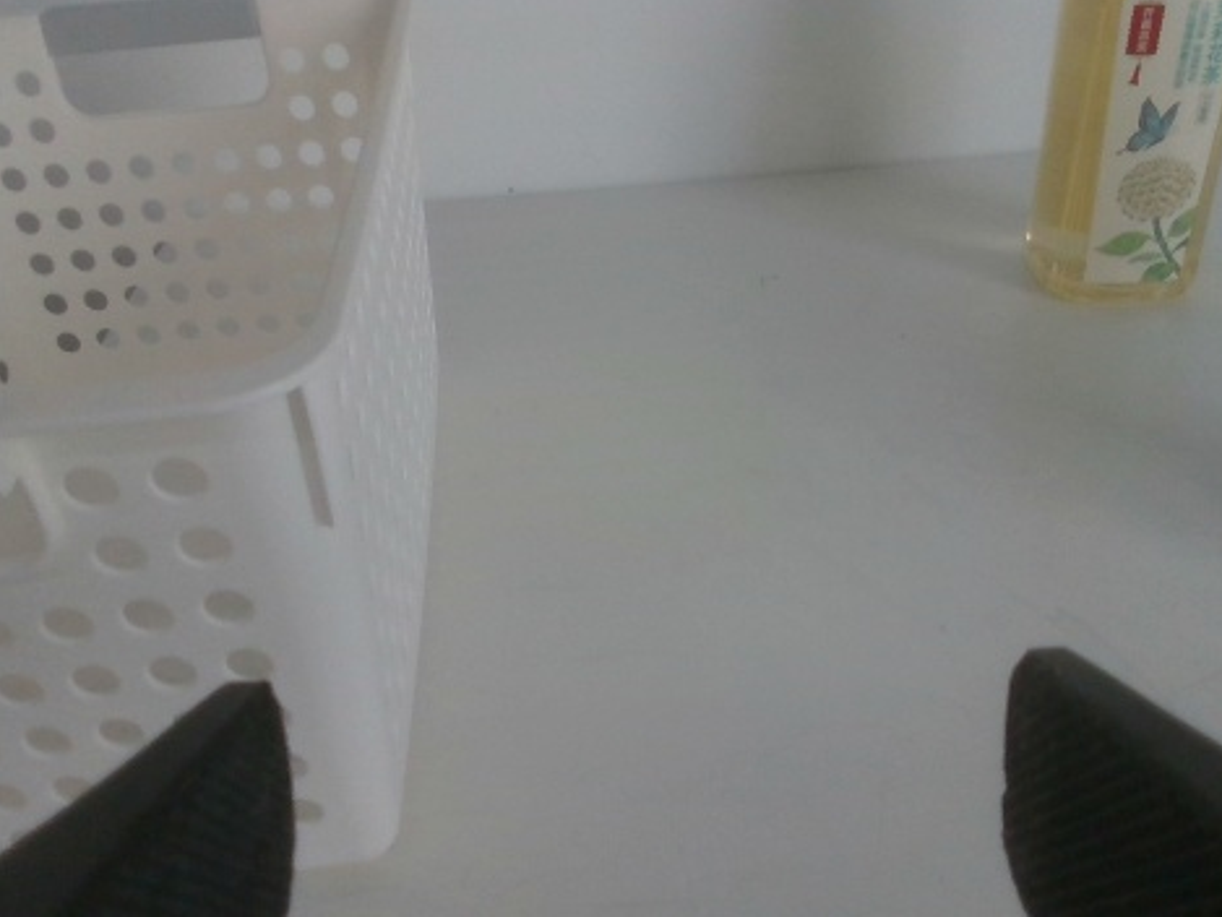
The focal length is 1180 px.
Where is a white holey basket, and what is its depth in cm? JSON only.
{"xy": [113, 321], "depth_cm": 45.3}
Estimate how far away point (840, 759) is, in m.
0.293
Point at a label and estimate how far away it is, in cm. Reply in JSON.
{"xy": [1184, 108], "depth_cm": 42.5}
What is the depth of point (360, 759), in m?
0.265
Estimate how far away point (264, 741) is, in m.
0.109
